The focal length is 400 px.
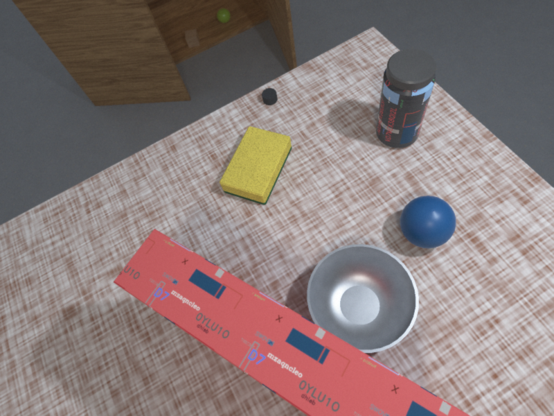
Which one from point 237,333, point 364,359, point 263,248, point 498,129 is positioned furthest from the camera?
point 498,129

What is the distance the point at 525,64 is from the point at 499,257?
57.22 inches

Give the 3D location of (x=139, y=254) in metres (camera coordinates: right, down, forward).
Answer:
(-0.121, 0.041, 0.354)

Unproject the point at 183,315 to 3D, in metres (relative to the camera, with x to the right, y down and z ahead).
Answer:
(-0.076, 0.086, 0.325)

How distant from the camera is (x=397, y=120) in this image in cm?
54.3

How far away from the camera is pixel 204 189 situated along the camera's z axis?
61.5cm

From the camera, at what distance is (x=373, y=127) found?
62.5 cm

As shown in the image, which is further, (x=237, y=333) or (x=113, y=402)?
(x=113, y=402)

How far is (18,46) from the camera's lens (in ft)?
6.84

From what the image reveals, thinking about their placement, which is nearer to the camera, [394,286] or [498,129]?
[394,286]

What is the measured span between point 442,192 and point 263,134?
0.27 meters

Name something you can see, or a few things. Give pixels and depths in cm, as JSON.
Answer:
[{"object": "bowl", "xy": [363, 297], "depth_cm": 50.6}, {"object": "cap", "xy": [269, 96], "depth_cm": 66.2}, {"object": "jar", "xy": [405, 97], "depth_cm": 50.1}, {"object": "sponge", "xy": [256, 165], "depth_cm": 58.6}]

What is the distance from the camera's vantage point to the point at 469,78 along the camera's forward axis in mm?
1611

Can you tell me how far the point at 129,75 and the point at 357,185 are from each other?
1.37m

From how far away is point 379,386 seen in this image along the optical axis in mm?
283

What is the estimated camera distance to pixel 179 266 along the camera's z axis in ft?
1.13

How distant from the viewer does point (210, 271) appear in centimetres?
33.8

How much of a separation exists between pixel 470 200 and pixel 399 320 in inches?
7.95
